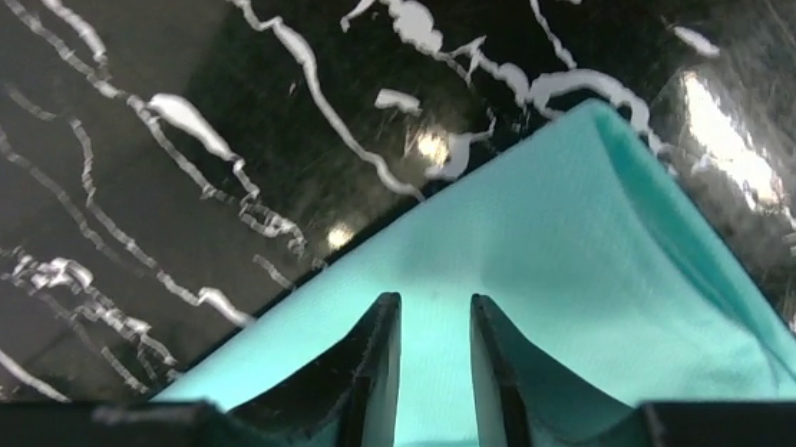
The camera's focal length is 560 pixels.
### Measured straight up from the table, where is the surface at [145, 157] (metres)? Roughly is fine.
0.00

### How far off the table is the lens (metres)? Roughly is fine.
0.13

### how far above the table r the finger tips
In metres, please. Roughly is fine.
0.02

